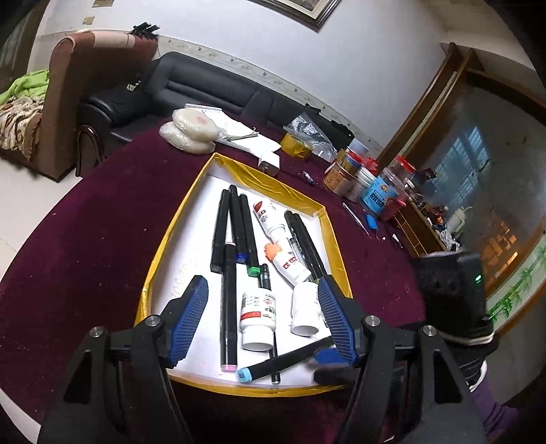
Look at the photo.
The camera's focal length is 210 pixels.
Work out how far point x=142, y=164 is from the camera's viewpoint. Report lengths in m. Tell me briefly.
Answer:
The distance from the camera to point x=142, y=164 is 0.271 m.
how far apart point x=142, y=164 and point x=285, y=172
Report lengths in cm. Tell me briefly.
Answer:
The straight-line distance between point x=142, y=164 and point x=285, y=172 is 35.0 cm.
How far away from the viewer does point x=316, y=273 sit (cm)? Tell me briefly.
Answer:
Point x=316, y=273 lies at roughly 28.2 cm from the camera.
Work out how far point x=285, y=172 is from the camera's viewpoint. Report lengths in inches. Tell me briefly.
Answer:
Point x=285, y=172 sits 20.6 in from the camera.
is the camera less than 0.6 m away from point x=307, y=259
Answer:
Yes.
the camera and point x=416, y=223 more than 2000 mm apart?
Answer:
No.
